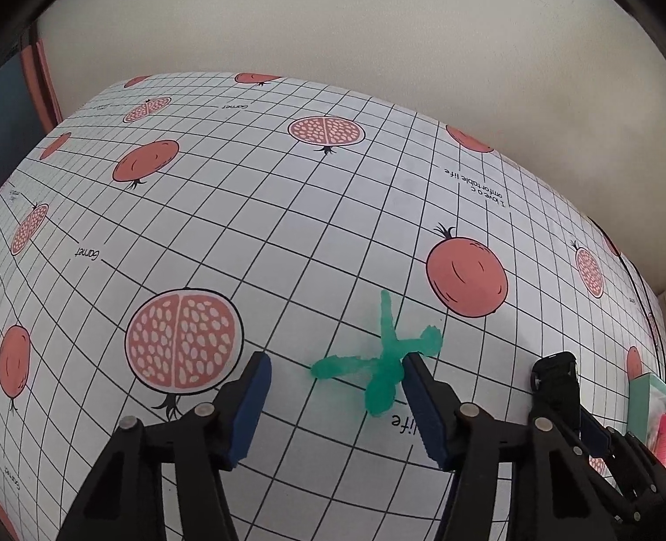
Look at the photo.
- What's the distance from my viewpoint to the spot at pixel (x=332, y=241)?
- It's about 17.5cm away.
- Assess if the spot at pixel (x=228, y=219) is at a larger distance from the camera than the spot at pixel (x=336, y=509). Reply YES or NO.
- YES
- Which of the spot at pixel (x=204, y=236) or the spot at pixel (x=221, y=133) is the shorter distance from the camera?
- That's the spot at pixel (x=204, y=236).
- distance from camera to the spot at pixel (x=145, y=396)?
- 11.0cm from the camera.
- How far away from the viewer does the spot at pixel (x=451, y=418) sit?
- Looks like 7.2cm.
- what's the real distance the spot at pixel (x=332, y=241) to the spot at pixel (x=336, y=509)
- Around 16.1cm.
